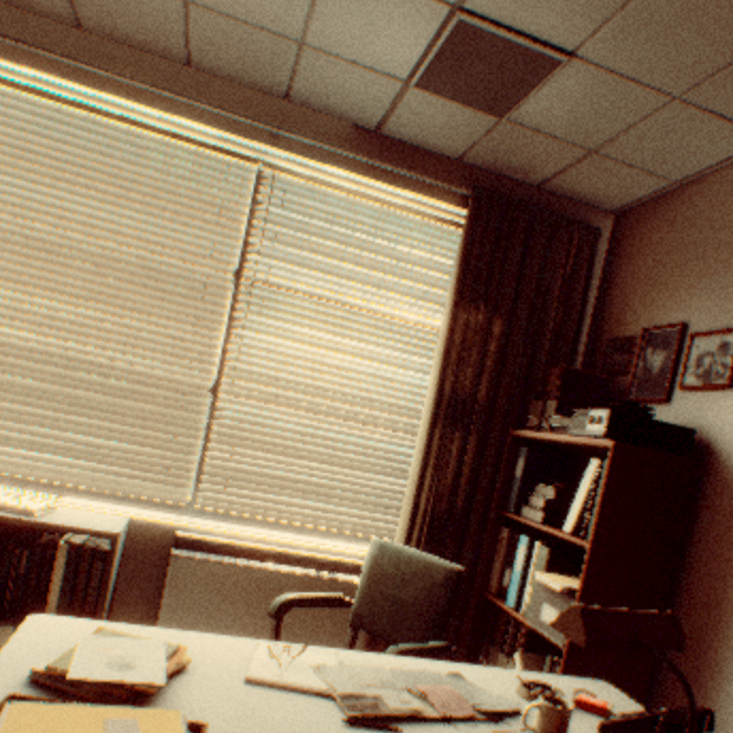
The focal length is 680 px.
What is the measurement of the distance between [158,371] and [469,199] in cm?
217

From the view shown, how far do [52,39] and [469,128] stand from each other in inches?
88.0

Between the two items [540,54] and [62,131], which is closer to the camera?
[540,54]

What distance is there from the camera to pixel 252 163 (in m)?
4.27

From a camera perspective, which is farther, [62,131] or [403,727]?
[62,131]

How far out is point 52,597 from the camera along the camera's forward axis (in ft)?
11.0

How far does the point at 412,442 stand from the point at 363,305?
92 cm

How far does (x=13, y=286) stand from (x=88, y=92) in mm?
1118

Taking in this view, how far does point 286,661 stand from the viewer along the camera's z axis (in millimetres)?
2127

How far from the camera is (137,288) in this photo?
4.11 m

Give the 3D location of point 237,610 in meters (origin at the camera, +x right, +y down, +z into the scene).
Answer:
(-0.73, 1.41, 3.76)

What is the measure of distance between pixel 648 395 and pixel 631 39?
5.70ft

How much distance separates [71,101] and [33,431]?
182 cm

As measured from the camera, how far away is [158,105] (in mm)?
4040

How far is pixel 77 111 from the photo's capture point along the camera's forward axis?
13.5ft

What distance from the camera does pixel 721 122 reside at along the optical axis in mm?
3295

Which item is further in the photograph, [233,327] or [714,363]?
[233,327]

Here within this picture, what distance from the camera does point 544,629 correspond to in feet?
10.4

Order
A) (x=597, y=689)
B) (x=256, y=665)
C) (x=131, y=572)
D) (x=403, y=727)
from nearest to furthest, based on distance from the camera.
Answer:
(x=403, y=727) → (x=256, y=665) → (x=597, y=689) → (x=131, y=572)

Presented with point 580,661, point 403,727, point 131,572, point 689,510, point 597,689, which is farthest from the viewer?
point 131,572

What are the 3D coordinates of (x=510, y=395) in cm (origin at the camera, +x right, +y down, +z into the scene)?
(90, 20, 421)

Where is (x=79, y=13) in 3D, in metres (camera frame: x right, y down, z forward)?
(-1.42, -1.71, 3.78)

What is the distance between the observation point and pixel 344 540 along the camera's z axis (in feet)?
14.2
